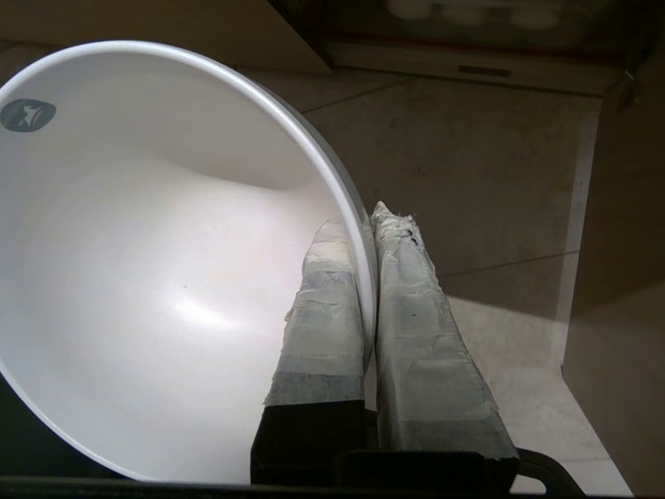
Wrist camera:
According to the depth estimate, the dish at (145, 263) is 158mm from the camera.
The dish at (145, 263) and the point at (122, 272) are 8mm apart.
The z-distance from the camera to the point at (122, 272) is 154mm.
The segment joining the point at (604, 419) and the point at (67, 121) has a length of 573mm.
